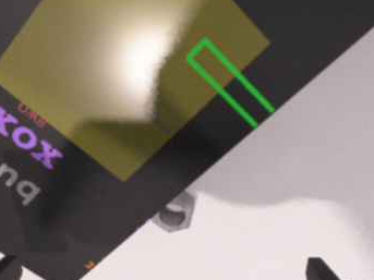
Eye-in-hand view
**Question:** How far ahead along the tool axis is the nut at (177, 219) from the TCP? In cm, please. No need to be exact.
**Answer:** 3 cm

